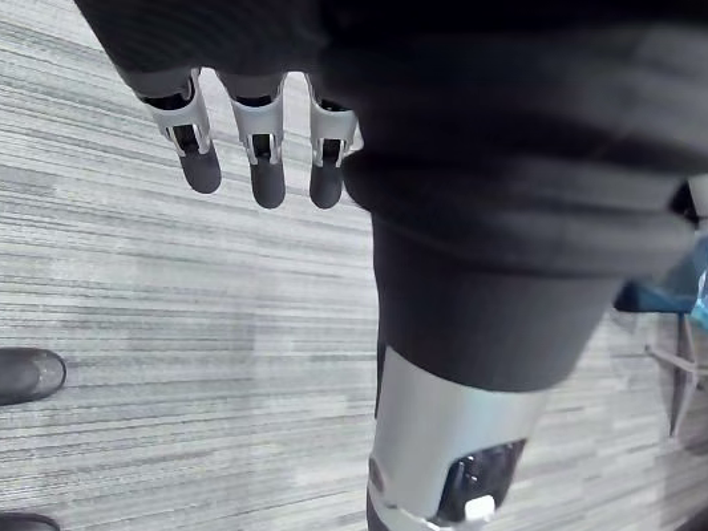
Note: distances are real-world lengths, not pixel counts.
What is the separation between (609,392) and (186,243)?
1.259 m

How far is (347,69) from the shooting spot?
57mm

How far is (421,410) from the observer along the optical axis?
3.10 inches

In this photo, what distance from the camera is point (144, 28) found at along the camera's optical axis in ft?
0.229

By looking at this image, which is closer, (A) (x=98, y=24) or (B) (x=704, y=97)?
(B) (x=704, y=97)

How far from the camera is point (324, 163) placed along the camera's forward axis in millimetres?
143

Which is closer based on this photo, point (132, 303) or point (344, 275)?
point (132, 303)

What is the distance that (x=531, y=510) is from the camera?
3.177 ft

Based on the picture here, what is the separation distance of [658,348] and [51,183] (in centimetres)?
170.1

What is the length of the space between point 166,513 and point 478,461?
0.607 metres

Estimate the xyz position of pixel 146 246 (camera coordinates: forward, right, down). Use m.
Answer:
(0.549, -0.287, -0.027)

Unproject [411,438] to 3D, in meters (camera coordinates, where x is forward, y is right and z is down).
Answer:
(0.083, 0.011, 0.035)

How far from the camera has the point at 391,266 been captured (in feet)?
0.236

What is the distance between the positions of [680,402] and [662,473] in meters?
0.250

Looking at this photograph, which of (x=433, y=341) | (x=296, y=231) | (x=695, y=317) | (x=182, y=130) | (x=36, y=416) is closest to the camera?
(x=433, y=341)

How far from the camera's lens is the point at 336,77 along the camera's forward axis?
61 mm

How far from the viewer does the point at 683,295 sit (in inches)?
43.47

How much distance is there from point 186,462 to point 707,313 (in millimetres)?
1248

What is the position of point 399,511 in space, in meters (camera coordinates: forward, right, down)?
(0.093, 0.010, 0.056)

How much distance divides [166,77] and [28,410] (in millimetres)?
549

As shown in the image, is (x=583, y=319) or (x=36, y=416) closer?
(x=583, y=319)

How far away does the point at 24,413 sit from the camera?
1.528 feet

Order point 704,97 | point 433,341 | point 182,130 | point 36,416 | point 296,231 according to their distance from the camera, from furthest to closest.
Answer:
point 296,231 → point 36,416 → point 182,130 → point 433,341 → point 704,97
